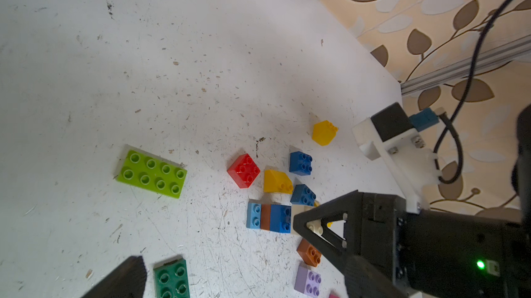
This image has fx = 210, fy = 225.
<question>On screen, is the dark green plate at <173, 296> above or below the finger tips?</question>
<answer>below</answer>
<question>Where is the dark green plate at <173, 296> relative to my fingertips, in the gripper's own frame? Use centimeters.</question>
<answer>7.3 centimeters left / 13.0 centimeters down / 6.3 centimeters forward</answer>
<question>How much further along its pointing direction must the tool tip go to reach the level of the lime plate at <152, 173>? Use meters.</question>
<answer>0.122 meters</answer>
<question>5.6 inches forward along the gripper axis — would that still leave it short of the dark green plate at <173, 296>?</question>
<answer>no</answer>
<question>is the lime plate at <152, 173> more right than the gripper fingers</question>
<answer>no</answer>
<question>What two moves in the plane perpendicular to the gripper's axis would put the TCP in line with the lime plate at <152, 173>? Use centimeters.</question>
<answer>9.7 centimeters left / 3.1 centimeters down</answer>
